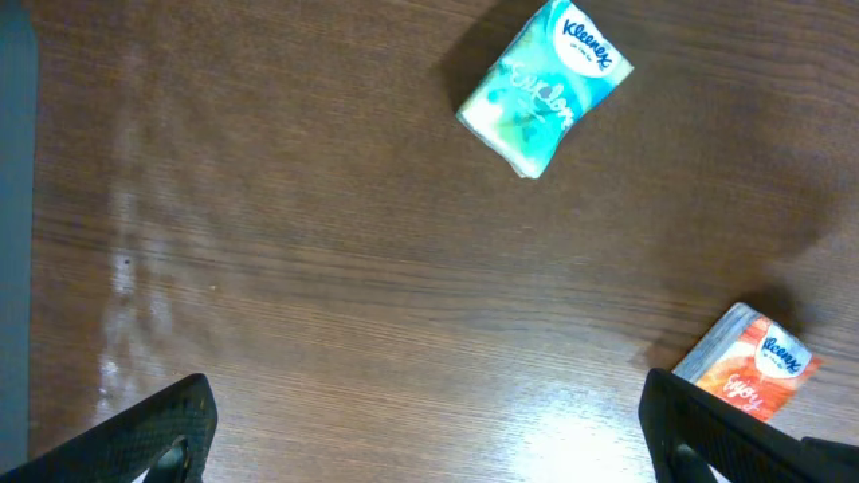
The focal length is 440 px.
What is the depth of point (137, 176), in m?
0.244
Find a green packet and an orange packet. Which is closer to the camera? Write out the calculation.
Green packet: at (559, 69), depth ~ 20.9 cm
Orange packet: at (749, 364), depth ~ 25.1 cm
Depths: 20.9 < 25.1
Closer to the camera: green packet
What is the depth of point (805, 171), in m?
0.254
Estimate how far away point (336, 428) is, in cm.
28.5
